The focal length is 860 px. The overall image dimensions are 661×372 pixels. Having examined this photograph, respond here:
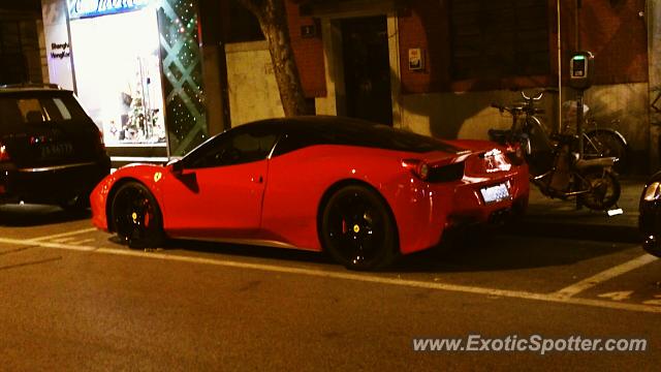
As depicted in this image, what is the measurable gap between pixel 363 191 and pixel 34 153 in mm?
5548

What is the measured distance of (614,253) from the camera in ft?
25.5

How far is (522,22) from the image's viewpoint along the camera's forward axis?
1273 cm

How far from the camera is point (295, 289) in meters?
7.01

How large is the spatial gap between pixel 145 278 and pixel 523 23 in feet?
24.6

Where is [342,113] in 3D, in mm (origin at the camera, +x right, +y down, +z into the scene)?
(203, -1246, 14633)

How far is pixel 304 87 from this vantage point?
15109mm

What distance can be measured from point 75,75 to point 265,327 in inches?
542

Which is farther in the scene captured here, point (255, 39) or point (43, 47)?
point (43, 47)

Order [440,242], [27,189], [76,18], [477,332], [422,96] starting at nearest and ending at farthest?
[477,332]
[440,242]
[27,189]
[422,96]
[76,18]

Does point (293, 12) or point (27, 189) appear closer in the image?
point (27, 189)

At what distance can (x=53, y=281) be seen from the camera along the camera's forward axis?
25.6ft

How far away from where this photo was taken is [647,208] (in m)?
6.35

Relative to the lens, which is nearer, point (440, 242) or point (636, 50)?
point (440, 242)

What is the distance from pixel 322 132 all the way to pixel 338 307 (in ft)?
6.55

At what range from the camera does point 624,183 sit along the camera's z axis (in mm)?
11234

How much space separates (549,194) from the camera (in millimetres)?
9438

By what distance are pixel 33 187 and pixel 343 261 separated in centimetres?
522

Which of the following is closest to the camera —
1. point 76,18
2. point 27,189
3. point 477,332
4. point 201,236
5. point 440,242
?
point 477,332

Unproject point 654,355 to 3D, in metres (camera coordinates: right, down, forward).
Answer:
(1.89, 0.99, 5.00)

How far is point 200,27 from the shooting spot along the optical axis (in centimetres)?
1598

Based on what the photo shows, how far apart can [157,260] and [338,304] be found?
8.71 ft

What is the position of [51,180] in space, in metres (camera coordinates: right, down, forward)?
(-3.60, -0.07, 11.02)
